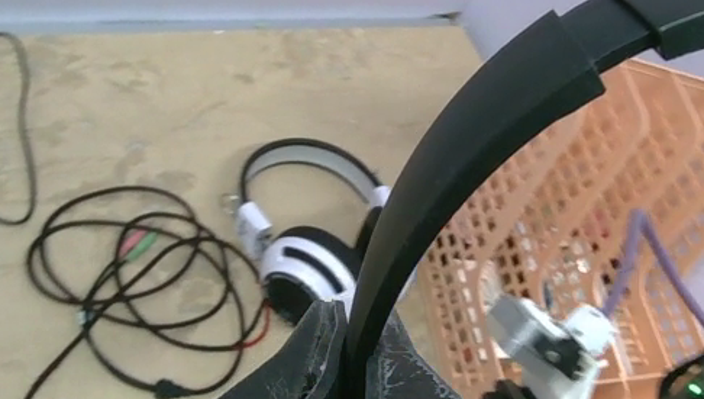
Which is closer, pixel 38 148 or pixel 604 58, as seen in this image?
pixel 604 58

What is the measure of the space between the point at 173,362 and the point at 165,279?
0.074 metres

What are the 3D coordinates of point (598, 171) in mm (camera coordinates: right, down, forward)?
(279, -31, 685)

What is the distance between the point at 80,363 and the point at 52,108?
0.804 ft

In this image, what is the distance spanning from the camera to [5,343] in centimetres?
48.2

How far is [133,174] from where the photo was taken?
0.599 m

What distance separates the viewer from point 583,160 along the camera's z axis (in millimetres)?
705

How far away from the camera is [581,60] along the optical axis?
0.260 feet

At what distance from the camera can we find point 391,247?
0.096m

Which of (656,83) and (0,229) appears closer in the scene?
(0,229)

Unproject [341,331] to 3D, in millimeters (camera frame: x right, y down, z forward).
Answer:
(-2, 24, 116)

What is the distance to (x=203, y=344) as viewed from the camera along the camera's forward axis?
1.793 feet

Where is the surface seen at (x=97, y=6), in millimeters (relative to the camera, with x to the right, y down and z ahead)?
(-263, -200, 666)

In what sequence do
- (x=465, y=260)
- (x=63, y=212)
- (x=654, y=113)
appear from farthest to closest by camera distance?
(x=654, y=113), (x=465, y=260), (x=63, y=212)

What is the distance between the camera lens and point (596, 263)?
0.751 meters

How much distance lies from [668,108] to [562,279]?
23.0cm

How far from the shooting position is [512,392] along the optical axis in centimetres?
35.4

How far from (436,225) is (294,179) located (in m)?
0.593

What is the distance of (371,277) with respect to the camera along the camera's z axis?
10.0 cm

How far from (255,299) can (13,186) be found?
227 millimetres

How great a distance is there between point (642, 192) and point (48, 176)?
637 millimetres

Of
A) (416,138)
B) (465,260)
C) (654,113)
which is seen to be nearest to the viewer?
(465,260)

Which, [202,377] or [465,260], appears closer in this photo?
[202,377]
